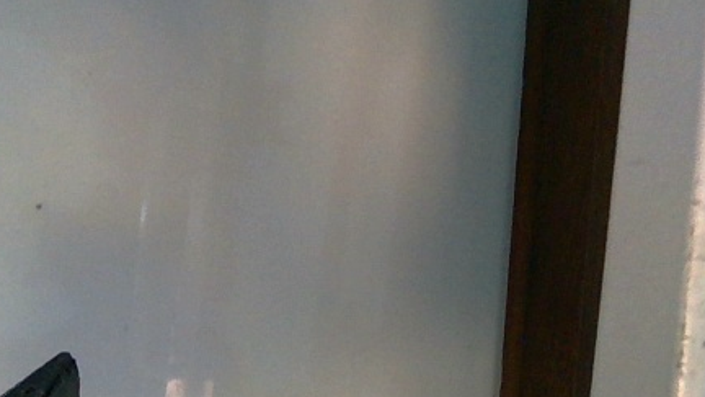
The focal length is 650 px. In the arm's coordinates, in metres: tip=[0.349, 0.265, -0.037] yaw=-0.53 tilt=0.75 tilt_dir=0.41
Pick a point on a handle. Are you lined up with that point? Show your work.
Handle: pixel (700, 237)
Where the gripper would land if lowered straight down: (120, 312)
Gap right in the picture ≈ 0.018 m
Gap up in the picture ≈ 0.020 m
Picture right, in the arm's axes = (cos(yaw), sin(yaw)) = (cos(-0.53), sin(-0.53)) = (0.863, -0.506)
Picture up, in the arm's axes = (-sin(yaw), cos(yaw)) = (0.506, 0.863)
Move = gap right * picture right + gap up * picture up = 0.018 * (0.863, -0.506) + 0.020 * (0.506, 0.863) = (0.026, 0.008) m
Target = tip + move = (0.349, 0.265) + (0.026, 0.008) = (0.375, 0.273) m
Distance to move = sqrt(0.026^2 + 0.008^2) = 0.027 m
Lined up (within 0.02 m)? 0.027 >= 0.02, so no
